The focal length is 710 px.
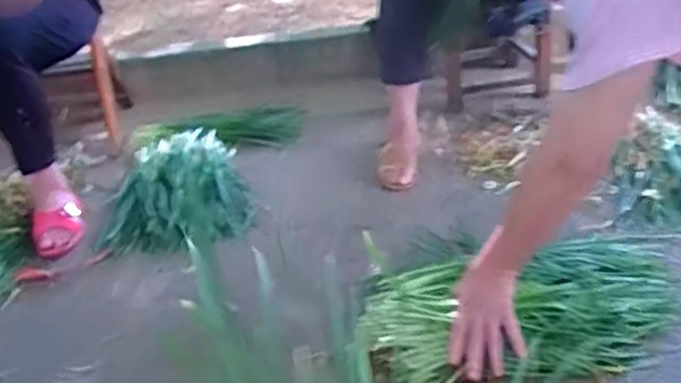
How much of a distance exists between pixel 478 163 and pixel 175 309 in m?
0.755

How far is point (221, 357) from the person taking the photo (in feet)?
4.065

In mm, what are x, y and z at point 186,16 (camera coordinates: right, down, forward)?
(-530, -598, 2450)

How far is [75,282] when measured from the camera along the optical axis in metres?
1.430

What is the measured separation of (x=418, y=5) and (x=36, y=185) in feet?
2.997

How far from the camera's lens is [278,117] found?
1933mm

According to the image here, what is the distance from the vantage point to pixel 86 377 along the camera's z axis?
1178 mm

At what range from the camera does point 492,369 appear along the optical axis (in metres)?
1.061

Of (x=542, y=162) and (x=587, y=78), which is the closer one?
(x=587, y=78)

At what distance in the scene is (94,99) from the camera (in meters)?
1.915

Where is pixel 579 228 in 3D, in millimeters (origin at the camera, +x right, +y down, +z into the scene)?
(463, 71, 1384)

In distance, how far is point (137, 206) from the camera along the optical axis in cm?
155.7

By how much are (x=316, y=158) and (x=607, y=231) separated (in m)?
0.801

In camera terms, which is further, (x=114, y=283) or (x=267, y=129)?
(x=267, y=129)

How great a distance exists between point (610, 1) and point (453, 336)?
54.1cm

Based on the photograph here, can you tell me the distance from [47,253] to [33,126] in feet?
0.861

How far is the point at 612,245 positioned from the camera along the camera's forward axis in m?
1.336

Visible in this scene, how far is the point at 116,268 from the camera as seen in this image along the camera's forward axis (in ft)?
4.760

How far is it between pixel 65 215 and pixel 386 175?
2.294 ft

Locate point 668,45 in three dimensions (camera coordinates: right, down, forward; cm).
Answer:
(34.9, -15.5, 75.9)

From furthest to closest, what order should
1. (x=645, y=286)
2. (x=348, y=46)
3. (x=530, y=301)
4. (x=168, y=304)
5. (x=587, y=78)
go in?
(x=348, y=46), (x=168, y=304), (x=645, y=286), (x=530, y=301), (x=587, y=78)

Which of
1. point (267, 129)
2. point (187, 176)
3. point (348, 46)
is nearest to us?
point (187, 176)

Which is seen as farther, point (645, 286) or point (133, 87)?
point (133, 87)
